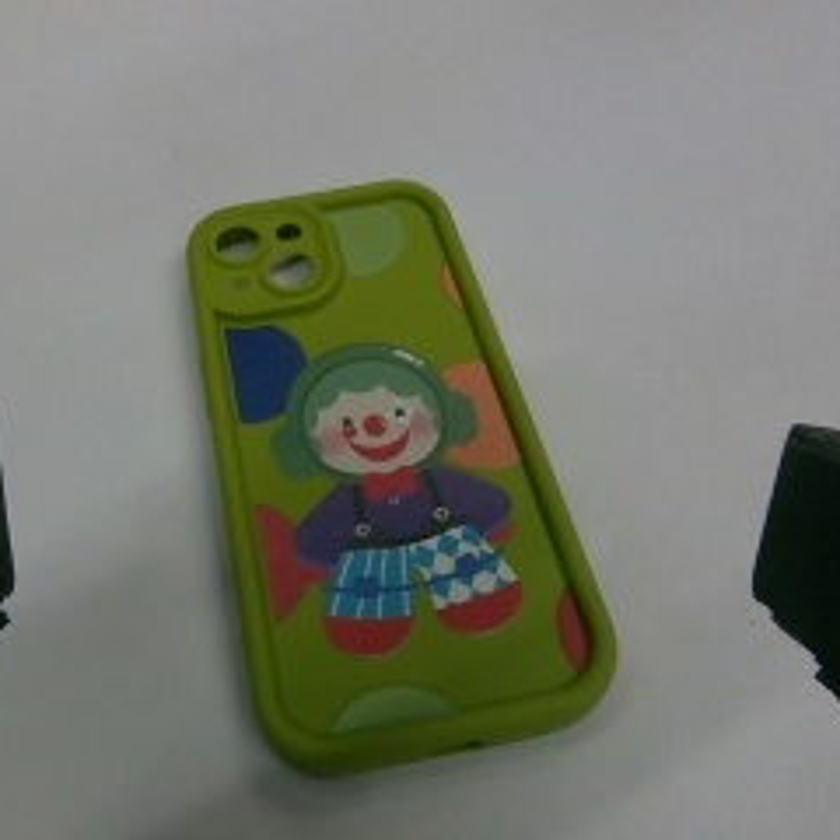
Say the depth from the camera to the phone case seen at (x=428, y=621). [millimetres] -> 160
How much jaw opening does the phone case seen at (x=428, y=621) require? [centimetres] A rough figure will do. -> 7
